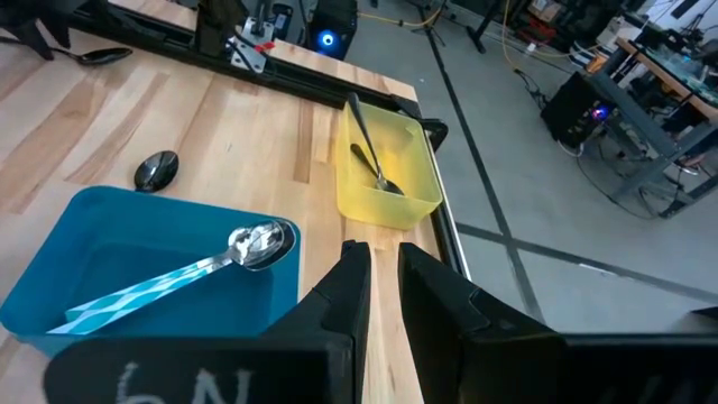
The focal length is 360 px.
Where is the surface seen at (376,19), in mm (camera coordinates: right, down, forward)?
(202, -1858, 3737)

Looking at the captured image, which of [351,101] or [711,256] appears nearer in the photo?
[351,101]

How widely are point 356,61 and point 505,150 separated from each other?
1.334 meters

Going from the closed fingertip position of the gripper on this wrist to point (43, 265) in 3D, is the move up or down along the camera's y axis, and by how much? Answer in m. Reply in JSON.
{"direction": "down", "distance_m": 0.027}

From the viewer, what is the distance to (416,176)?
0.543 m

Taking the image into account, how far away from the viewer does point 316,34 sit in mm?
1960

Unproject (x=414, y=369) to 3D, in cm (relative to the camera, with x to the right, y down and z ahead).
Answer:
(5.8, 17.0, 36.7)

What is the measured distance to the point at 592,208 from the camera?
104.01 inches

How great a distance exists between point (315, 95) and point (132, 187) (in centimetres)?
33.8

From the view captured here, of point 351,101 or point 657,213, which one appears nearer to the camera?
point 351,101

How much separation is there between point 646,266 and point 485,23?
3386 millimetres

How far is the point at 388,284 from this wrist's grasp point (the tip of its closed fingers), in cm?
32.8

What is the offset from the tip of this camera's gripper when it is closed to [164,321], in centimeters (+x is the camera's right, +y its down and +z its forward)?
(-17.5, 8.5, 20.0)

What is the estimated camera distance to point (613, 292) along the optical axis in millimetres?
2043

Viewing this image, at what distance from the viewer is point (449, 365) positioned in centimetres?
6.8

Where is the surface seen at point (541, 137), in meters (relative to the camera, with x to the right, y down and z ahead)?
(1.609, -0.550, 3.168)

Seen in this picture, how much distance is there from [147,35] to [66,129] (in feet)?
0.720

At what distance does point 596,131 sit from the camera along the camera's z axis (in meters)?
3.417

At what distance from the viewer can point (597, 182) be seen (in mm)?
2953

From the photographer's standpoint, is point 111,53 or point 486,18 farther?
point 486,18

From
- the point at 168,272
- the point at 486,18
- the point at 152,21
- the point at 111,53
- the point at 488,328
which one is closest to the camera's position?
the point at 488,328

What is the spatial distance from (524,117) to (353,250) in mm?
3691

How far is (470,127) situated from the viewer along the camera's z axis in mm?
2806

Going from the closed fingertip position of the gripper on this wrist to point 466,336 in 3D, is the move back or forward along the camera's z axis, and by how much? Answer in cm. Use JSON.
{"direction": "back", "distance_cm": 4.9}

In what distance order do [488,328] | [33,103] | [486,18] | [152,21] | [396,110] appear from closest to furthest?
[488,328] < [33,103] < [152,21] < [396,110] < [486,18]

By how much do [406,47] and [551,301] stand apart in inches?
103.60

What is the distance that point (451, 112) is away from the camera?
2.853 meters
